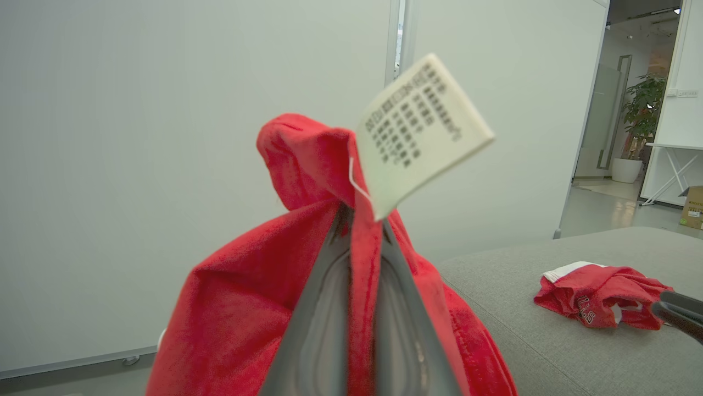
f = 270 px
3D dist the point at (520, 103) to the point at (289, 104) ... 830 mm
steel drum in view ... 0
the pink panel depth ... not in frame
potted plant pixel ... (646, 108)
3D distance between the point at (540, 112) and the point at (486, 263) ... 742 mm
